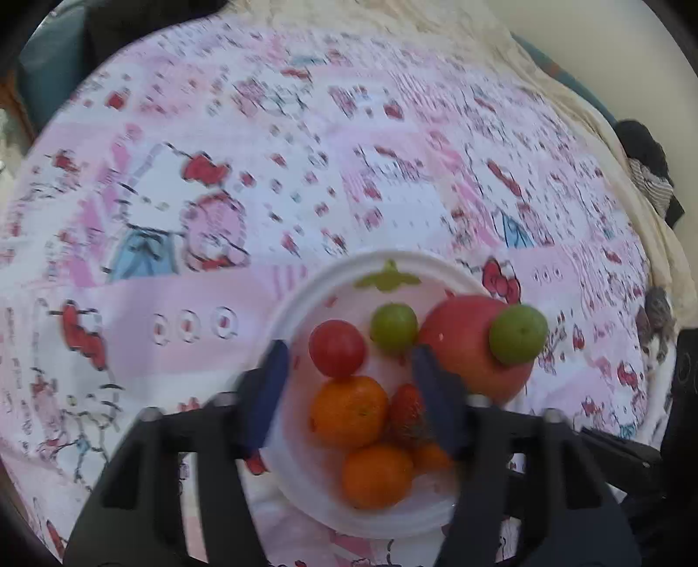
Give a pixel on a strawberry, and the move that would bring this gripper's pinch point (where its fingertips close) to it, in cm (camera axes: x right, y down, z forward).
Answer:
(405, 409), offset (2.9, 3.4, -0.2)

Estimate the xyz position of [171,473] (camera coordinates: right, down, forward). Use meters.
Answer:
(-0.052, 0.056, 0.049)

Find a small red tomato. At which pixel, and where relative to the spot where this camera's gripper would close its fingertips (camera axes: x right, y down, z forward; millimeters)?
[337, 346], offset (-6, -3, -4)

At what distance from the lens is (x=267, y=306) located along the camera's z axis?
0.500 ft

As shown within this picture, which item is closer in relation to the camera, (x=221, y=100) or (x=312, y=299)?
(x=312, y=299)

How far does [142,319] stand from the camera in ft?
0.412

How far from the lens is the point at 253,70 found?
0.825 ft

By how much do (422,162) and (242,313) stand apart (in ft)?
0.722

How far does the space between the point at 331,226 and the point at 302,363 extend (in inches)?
3.78

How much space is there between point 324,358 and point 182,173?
18.0cm

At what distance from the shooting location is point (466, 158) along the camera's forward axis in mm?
261

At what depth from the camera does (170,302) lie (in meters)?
0.134

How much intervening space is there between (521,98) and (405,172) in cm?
66.1

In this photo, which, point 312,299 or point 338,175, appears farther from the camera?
point 338,175

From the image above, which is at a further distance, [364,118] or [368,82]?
[368,82]

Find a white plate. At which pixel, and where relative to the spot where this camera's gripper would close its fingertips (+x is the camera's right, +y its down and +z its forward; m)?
[305, 300], offset (-0.026, -0.023, 0.025)

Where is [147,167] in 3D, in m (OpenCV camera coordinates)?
(-0.168, -0.093, 0.160)

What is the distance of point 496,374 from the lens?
12.0 centimetres

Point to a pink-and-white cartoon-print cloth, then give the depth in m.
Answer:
[350, 153], 0.226 m

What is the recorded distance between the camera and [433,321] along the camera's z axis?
0.510ft

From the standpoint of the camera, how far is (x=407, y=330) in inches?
6.41
